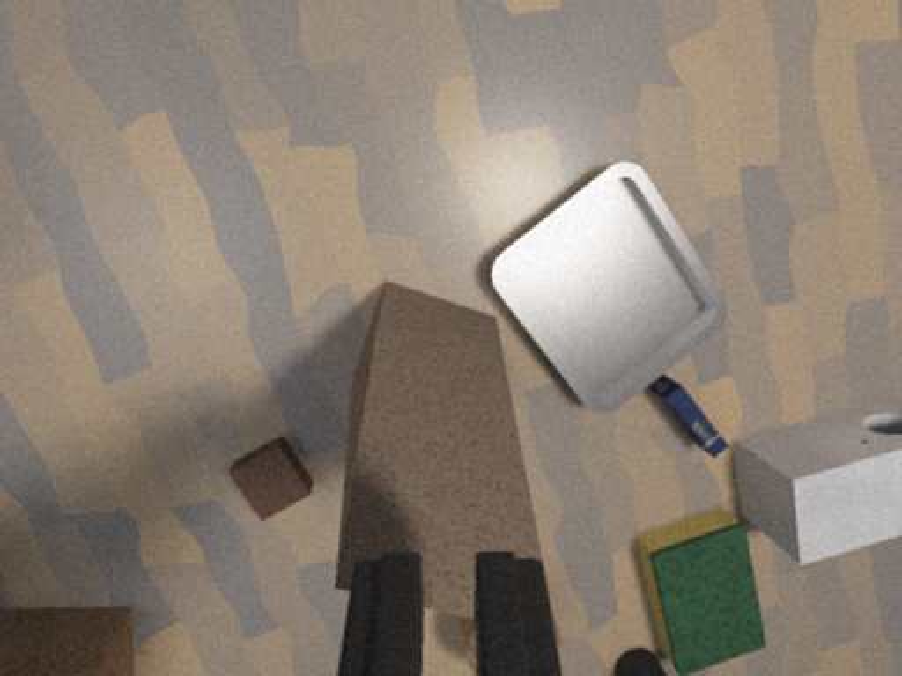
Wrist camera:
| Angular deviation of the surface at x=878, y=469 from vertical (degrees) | 90 |
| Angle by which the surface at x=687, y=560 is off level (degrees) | 0 |
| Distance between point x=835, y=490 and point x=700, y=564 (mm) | 89 |
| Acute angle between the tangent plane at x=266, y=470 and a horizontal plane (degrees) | 0 |
